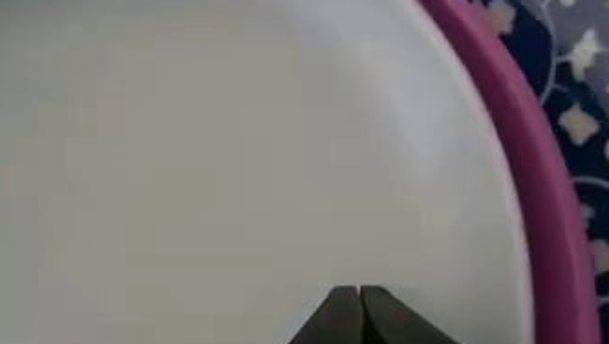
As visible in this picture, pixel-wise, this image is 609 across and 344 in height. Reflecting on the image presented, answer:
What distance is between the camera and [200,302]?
12.6 cm

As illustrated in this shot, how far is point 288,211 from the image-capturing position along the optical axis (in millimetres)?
122

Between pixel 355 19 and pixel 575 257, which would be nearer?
pixel 575 257

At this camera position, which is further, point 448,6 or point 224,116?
point 224,116

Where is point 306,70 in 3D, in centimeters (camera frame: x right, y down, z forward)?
(0.0, -2.1, 12.5)

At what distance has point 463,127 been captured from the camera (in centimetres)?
9.9

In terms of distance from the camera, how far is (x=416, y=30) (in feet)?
0.34

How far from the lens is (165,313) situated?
12.8 cm

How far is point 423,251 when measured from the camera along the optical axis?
106mm

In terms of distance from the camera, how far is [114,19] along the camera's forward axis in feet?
0.48

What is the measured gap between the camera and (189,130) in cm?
13.5

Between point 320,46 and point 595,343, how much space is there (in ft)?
0.25

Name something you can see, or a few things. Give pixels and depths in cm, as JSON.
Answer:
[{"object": "purple plate", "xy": [549, 257], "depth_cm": 9.2}, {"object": "white plate", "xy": [83, 187], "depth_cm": 14.0}]

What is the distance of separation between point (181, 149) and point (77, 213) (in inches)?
1.17

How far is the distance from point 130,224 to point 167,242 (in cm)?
1.0

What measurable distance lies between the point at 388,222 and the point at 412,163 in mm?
12

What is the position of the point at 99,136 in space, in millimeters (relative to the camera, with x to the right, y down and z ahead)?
(-49, -8, 142)

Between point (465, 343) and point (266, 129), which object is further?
point (266, 129)
